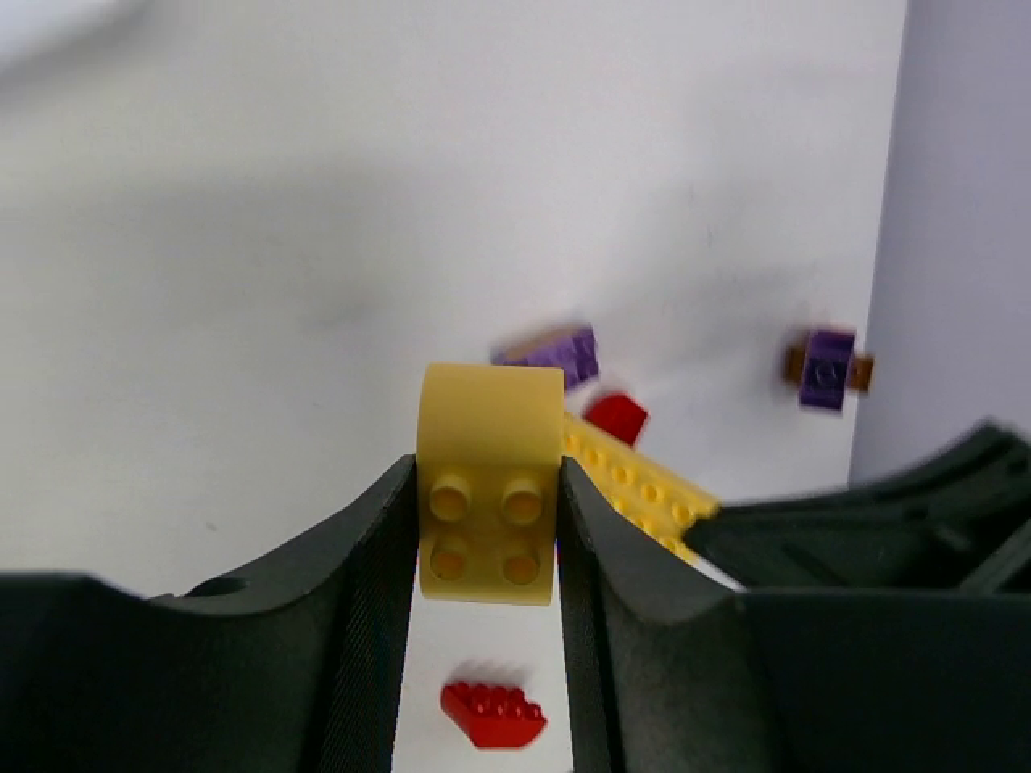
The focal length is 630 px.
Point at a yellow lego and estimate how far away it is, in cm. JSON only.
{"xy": [488, 446], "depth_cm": 13.1}
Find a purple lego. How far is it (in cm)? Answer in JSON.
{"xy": [832, 347], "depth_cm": 46.4}
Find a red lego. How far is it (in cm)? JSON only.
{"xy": [495, 717], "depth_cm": 34.5}
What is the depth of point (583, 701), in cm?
8.4
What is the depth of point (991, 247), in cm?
54.6
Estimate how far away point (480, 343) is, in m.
0.319
